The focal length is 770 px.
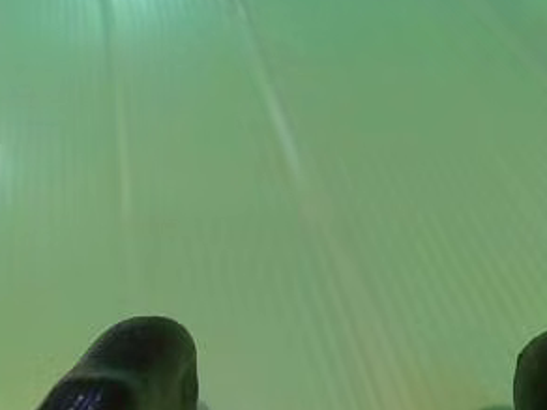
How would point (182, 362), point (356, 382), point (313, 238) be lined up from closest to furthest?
point (182, 362) < point (356, 382) < point (313, 238)

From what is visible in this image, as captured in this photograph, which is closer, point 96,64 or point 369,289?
point 369,289

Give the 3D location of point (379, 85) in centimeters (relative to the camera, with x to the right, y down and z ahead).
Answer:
(3.0, -3.3, 21.2)

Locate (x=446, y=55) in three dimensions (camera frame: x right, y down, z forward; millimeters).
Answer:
(51, -43, 224)

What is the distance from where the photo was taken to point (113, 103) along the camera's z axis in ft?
0.684

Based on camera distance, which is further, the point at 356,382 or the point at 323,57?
the point at 323,57

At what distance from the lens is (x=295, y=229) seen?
0.166 meters

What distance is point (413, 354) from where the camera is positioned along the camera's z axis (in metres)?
0.136

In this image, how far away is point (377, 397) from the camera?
0.422ft

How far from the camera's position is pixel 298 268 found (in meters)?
0.156

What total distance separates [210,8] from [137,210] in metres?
0.102

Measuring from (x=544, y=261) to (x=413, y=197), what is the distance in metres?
0.033

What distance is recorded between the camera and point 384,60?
0.222 meters

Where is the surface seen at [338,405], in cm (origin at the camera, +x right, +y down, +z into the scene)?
(1.1, 3.5, 12.8)

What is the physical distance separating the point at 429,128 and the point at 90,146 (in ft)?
0.280

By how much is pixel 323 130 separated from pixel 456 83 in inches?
1.71

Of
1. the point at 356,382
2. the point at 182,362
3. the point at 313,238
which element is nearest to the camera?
the point at 182,362

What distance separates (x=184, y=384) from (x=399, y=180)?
8.9 cm

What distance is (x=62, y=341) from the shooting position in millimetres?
143

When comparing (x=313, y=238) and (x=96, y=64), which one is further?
(x=96, y=64)

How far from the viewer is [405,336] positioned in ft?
0.459

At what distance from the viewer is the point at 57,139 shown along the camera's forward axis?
0.197 m
